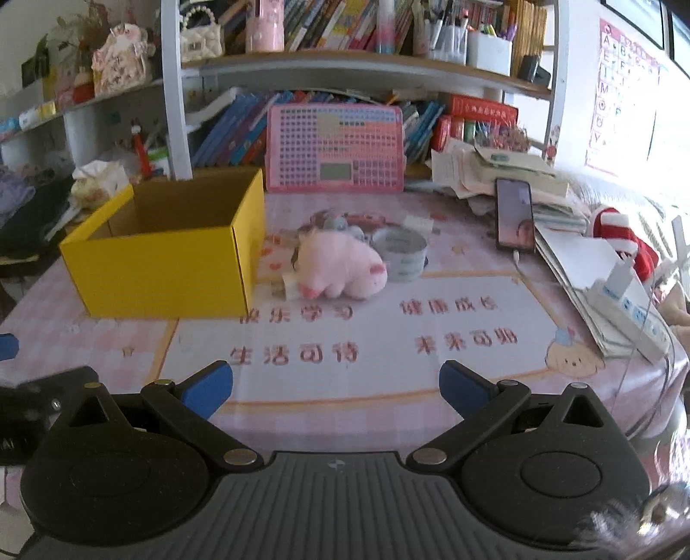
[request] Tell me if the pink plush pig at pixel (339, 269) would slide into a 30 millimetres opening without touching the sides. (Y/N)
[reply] N.
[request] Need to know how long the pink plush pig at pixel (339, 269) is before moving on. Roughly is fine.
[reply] That's around 104 millimetres.
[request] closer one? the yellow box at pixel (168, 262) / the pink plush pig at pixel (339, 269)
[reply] The nearer one is the yellow box.
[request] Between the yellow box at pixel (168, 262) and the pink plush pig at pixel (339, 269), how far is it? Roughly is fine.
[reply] 192 millimetres or so.
